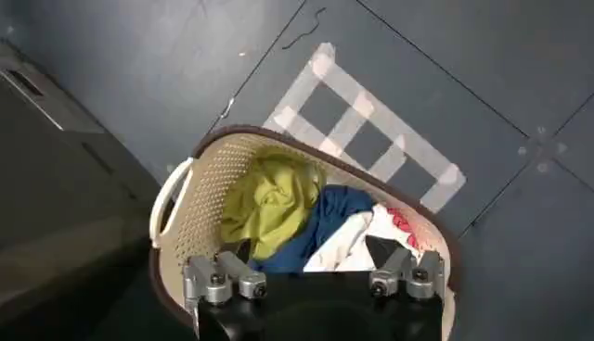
- Range to the yellow-green cloth? In metres, please. Use a full sentence. If it isn't there, say "unknown".
- In camera coordinates, the yellow-green cloth has a depth of 0.54 m.
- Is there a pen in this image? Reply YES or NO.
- NO
